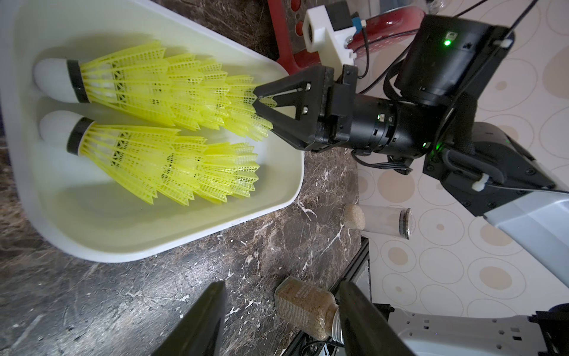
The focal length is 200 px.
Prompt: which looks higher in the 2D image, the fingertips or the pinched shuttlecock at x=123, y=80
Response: the pinched shuttlecock at x=123, y=80

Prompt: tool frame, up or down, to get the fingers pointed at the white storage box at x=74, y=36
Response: up

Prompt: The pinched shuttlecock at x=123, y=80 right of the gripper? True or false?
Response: false

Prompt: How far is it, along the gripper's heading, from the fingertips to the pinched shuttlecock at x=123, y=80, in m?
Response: ~0.097 m

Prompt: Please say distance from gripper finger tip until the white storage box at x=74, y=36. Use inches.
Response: ~8.1 in

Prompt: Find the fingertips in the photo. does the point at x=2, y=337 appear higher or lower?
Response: lower

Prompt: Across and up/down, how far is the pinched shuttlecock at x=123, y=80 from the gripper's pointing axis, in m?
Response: 0.115 m to the left and 0.082 m up

